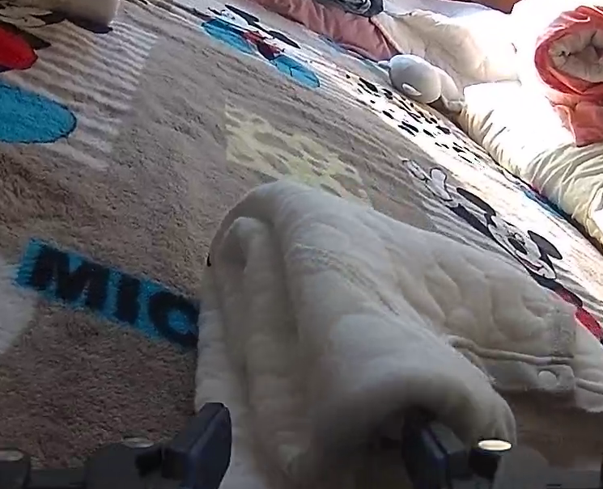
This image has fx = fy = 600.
Find the depth of the surface at (27, 110). Roughly is fine. Reply in plain English.
That's 32 cm.

Which of the surface at (157, 347) and the surface at (587, 302) is the camera farther from? Reply in plain English.
That would be the surface at (587, 302).

Taking the surface at (344, 363) as the reference, how far behind it is the surface at (9, 257) in depth? Roughly is fine. Reply in plain English.
About 8 cm further away.

The surface at (358, 39) or the surface at (73, 235), farther from camera? Reply in plain English.
It would be the surface at (358, 39).

